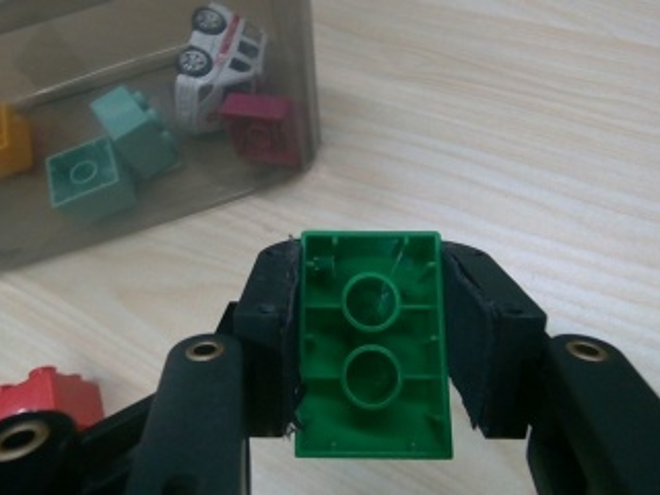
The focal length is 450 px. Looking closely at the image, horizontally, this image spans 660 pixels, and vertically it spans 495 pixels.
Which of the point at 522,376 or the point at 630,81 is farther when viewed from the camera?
the point at 630,81

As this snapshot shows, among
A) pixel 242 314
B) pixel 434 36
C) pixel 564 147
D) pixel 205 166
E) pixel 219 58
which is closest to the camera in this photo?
pixel 242 314

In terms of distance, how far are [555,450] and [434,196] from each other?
15.8cm

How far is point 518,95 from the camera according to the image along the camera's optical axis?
0.235m

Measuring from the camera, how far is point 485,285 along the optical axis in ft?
0.262

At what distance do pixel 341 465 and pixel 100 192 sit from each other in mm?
147

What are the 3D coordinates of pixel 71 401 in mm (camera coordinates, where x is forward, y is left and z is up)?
(168, 98, -58)

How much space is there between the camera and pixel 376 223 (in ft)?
0.692

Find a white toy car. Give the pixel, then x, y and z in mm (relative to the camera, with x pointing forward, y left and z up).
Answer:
[217, 54], at (146, 37, 63)

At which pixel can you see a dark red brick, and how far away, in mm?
(260,124), 183 mm

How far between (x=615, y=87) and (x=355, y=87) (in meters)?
0.136

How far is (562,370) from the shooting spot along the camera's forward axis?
6.4 centimetres

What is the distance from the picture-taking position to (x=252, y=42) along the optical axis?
14.7 cm

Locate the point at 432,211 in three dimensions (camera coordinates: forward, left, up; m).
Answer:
(0.210, -0.048, 0.017)

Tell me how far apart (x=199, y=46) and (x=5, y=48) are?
0.051 m

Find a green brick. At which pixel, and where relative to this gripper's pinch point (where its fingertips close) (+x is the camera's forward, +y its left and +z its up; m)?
(370, 343), offset (-0.022, 0.001, -0.013)

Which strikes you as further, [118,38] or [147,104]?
[147,104]

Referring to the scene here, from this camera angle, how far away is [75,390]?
17.3 centimetres

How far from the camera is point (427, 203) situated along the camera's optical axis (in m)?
0.213

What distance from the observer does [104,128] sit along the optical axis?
15.8 cm
